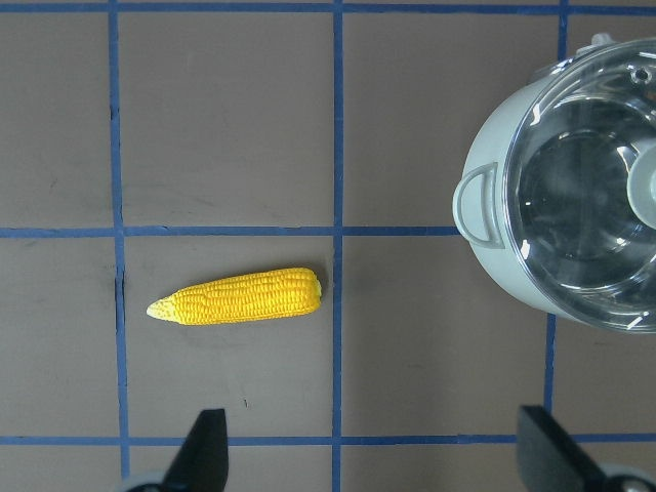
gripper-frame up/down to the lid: up: 0.093 m
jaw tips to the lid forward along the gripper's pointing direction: 0.326 m
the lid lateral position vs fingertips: right: 0.237 m
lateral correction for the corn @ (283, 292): left: 0.060 m
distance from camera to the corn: 0.476 m
